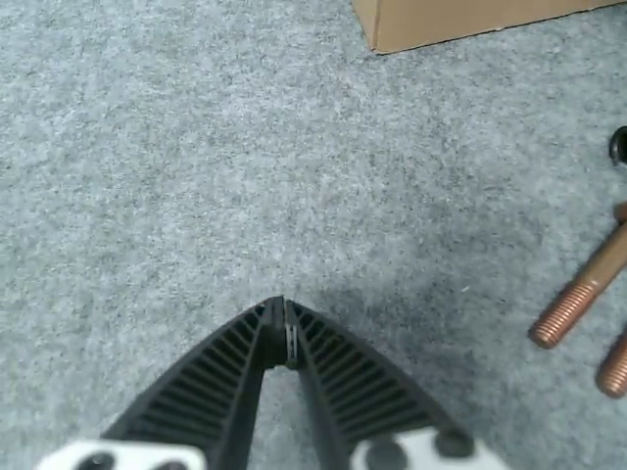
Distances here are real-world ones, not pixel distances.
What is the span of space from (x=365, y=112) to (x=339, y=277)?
8.4cm

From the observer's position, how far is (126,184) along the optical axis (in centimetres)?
19.6

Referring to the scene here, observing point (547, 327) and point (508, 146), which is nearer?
point (547, 327)

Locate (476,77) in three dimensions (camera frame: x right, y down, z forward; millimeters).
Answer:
(80, -77, 217)

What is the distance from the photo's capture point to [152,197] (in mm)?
193

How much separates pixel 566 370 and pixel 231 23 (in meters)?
0.225

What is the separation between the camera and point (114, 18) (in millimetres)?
241

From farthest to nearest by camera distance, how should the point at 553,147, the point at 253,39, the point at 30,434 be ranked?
the point at 253,39
the point at 553,147
the point at 30,434

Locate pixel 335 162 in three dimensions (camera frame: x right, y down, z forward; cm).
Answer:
(1.1, -3.3, 19.9)

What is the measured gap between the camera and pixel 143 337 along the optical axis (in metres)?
0.168

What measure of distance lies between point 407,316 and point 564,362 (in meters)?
0.058

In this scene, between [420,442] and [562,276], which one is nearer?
[420,442]

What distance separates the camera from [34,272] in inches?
7.10

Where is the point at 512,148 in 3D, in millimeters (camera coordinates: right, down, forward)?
(90, -39, 199)

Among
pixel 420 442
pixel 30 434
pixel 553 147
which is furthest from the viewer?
pixel 553 147

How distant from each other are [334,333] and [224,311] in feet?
0.238

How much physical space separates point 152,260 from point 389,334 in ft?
0.325

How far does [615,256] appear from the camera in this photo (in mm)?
166

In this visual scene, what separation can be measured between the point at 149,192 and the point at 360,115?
4.04 inches

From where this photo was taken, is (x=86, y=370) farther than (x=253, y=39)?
No

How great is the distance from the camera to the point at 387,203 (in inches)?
7.45

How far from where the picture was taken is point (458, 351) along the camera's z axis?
16.3cm

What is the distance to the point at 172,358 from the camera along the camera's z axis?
0.164m
